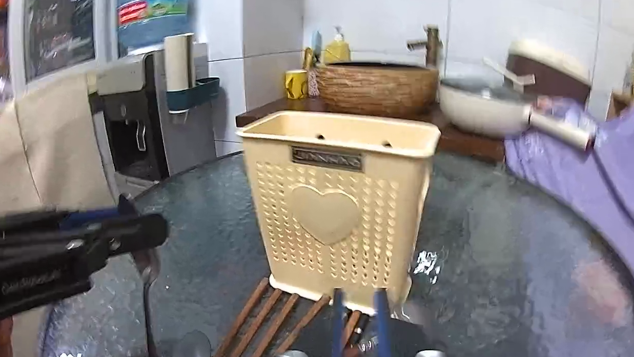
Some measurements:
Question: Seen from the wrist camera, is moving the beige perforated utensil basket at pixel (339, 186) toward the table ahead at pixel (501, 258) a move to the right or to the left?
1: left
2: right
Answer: 2

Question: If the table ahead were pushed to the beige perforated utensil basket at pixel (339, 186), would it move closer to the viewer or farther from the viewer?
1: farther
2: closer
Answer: 2

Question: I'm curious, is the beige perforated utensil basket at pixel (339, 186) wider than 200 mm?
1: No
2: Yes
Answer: 1

